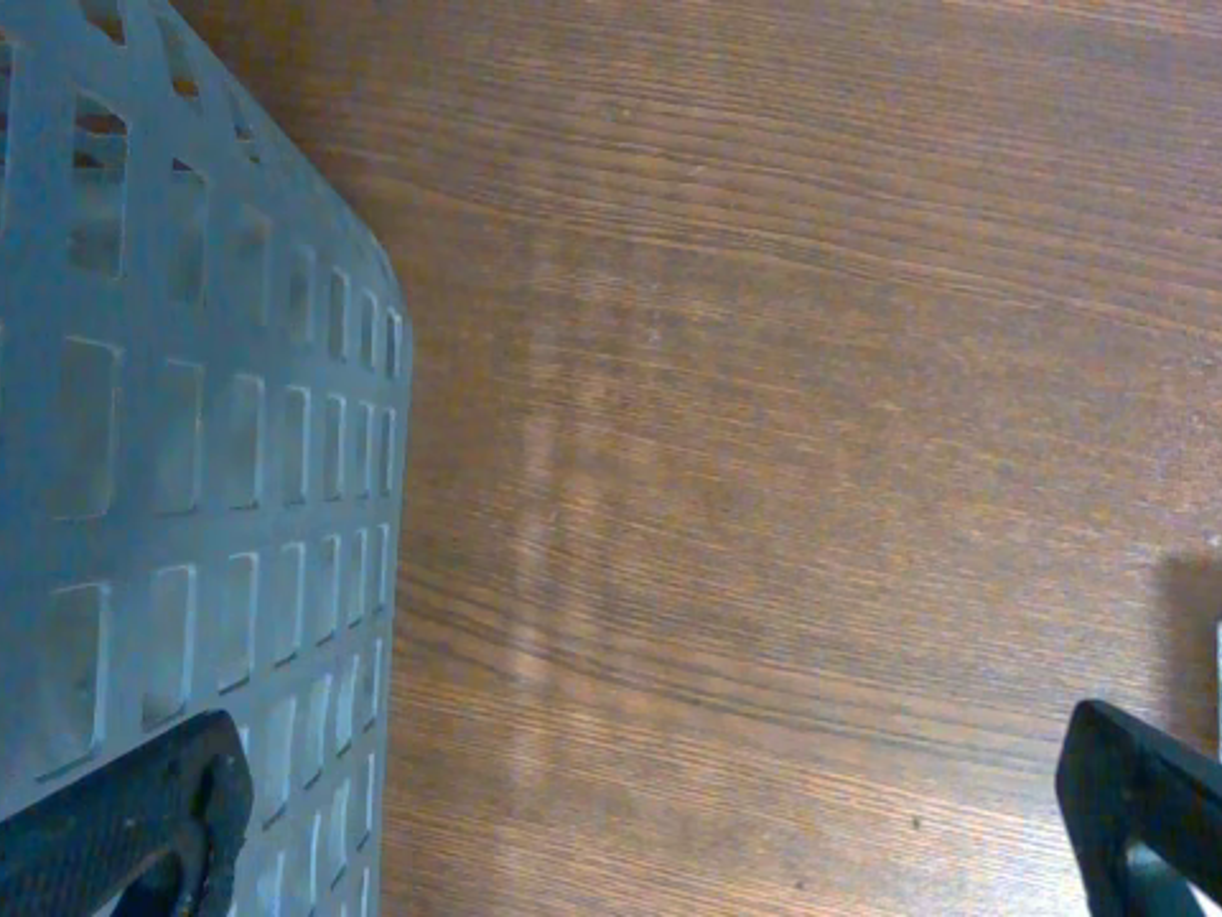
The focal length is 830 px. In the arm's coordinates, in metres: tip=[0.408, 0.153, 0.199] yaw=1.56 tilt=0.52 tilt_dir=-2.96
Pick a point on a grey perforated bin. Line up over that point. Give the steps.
Grey perforated bin: at (128, 370)
Spot straight below the gripper: (718, 582)
Error right in the image: about -0.091 m
Error up in the image: about 0.050 m
Image right, in the arm's axes = (cos(yaw), sin(yaw)) = (cos(1.56), sin(1.56)) = (0.011, 1.000)
Image up, in the arm's axes = (-sin(yaw), cos(yaw)) = (-1.000, 0.011)
Move = error right * image right + error up * image up = -0.091 * (0.011, 1.000) + 0.050 * (-1.000, 0.011) = (-0.051, -0.090) m
New position = tip + move = (0.408, 0.153) + (-0.051, -0.090) = (0.357, 0.063) m
Distance to move = sqrt((-0.051)^2 + (-0.090)^2) = 0.103 m
Lined up before the move (within 0.02 m)? 0.103 >= 0.02, so no
